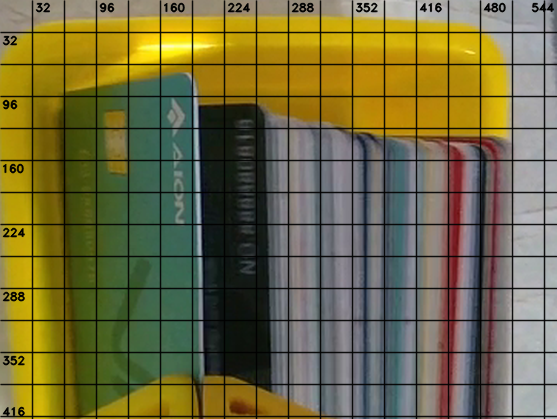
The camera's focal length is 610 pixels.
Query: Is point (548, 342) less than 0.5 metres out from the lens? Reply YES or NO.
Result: YES
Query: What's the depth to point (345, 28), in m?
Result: approx. 0.132 metres
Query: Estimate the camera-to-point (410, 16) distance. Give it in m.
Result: approx. 0.158 metres
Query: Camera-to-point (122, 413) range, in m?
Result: approx. 0.077 metres
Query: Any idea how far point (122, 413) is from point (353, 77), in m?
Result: approx. 0.097 metres
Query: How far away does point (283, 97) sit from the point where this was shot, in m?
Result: approx. 0.144 metres
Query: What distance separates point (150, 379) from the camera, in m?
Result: approx. 0.097 metres
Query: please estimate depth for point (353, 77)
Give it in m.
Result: approx. 0.145 metres
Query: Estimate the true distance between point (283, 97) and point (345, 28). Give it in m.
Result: approx. 0.022 metres
